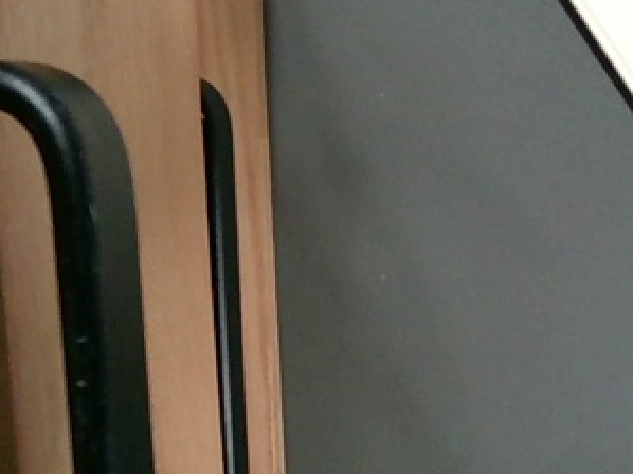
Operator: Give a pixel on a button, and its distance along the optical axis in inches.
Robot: Not found.
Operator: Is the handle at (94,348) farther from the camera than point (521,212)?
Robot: No.
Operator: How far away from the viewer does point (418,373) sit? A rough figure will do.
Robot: 16 inches.
